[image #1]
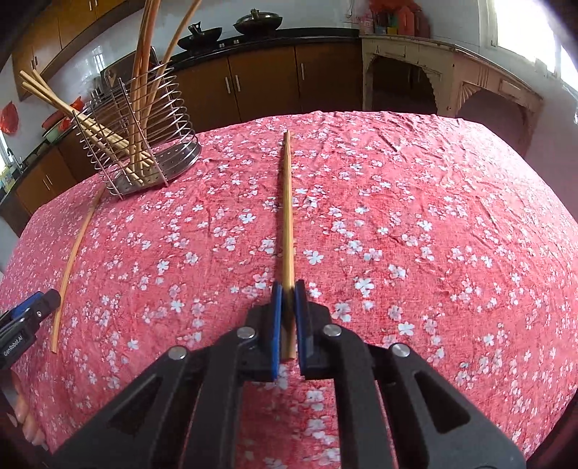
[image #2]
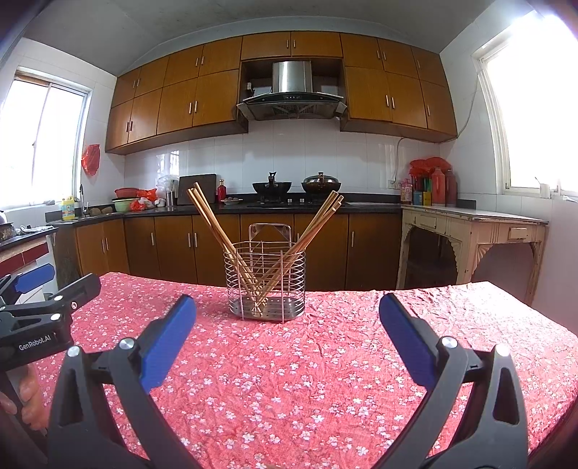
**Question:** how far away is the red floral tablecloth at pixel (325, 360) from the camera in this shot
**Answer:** About 272 mm.

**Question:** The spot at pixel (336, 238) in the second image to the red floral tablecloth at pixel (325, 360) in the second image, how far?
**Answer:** About 1262 mm.

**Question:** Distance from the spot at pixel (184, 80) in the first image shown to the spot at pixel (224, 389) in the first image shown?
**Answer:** About 1396 mm.

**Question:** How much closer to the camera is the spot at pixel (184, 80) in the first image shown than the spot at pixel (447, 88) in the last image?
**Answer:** 443 mm.

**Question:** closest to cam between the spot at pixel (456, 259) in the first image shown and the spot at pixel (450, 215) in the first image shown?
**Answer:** The spot at pixel (456, 259) in the first image shown.

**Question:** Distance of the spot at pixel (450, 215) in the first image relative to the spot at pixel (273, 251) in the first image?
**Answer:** About 153 mm.

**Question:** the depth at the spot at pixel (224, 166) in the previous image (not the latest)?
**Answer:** About 228 mm.

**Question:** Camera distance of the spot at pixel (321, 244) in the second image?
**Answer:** About 1507 mm.

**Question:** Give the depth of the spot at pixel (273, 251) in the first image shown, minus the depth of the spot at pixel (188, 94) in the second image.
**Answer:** -1395 mm.

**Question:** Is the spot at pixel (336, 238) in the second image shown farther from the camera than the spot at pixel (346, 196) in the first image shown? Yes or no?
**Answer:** Yes.

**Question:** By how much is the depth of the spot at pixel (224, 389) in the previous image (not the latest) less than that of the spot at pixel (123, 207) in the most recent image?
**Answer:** 1748 mm.

